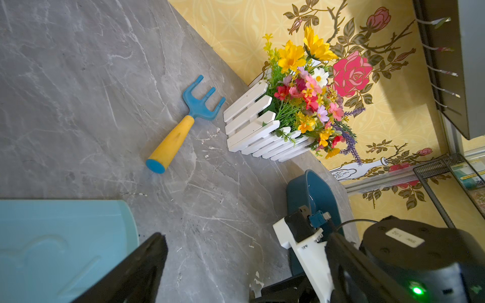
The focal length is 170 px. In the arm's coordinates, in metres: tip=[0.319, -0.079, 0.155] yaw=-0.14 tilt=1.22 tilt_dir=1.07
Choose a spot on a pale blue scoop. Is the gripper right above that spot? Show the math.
Pale blue scoop: pixel (52, 236)
Spot straight below the gripper: (147, 257)
Error right in the image ≈ -0.081 m
Error up in the image ≈ 0.011 m
Image right, in the arm's axes = (cos(yaw), sin(yaw)) = (cos(-0.14), sin(-0.14)) = (0.990, -0.140)
Image up, in the arm's axes = (-sin(yaw), cos(yaw)) = (0.140, 0.990)
Move = error right × image right + error up × image up = -0.081 × (0.990, -0.140) + 0.011 × (0.140, 0.990) = (-0.079, 0.022) m
New position = tip + move = (0.319, -0.079) + (-0.079, 0.022) = (0.240, -0.057) m
Length of the move = √((-0.079)² + 0.022²) = 0.082 m
Lined up (within 0.02 m)? 0.082 ≥ 0.02, so no
